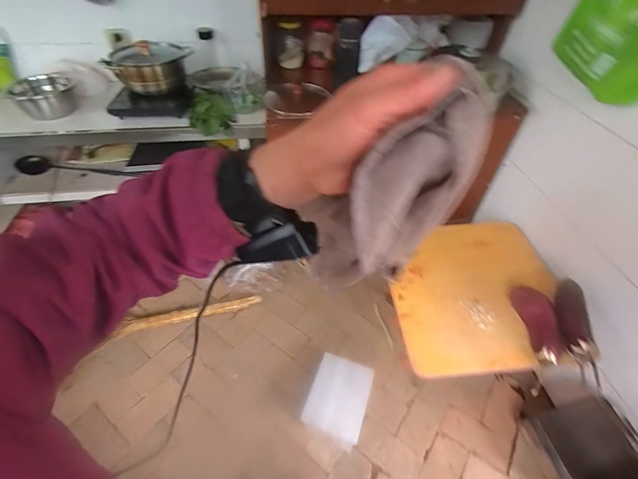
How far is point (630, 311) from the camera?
3.232ft

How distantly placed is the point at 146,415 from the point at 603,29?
6.370 ft

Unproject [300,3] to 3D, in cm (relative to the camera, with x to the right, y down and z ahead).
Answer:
(-6.9, -89.6, 125.3)

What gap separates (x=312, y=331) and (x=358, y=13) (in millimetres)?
1350

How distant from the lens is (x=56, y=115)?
1303mm

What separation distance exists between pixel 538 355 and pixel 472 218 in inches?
32.29

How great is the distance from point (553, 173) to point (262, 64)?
1.321 m

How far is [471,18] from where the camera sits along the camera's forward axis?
4.467ft

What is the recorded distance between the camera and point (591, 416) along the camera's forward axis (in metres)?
1.038

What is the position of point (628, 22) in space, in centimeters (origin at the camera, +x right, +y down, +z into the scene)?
(78.2, -54.6, 83.1)

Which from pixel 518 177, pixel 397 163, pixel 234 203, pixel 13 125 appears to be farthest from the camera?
pixel 518 177

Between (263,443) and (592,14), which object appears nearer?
(592,14)

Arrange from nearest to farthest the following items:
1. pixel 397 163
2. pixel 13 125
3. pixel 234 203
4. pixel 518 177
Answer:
1. pixel 397 163
2. pixel 234 203
3. pixel 13 125
4. pixel 518 177

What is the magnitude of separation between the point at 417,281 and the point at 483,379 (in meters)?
0.489

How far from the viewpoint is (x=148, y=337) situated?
1.452 m

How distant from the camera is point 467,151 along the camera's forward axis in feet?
0.644

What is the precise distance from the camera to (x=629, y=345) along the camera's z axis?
0.971 m

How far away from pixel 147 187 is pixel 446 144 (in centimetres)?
22.2

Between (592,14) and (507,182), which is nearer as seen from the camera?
(592,14)

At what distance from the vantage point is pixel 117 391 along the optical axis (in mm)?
1310

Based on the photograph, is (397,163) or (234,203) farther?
(234,203)

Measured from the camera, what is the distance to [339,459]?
1154 millimetres

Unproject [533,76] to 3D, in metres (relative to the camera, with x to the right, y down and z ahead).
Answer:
(0.812, -0.618, 1.248)
